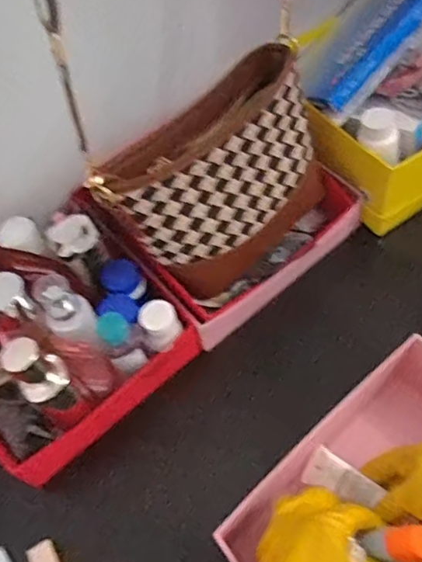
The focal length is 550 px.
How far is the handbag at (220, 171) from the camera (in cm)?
56.7
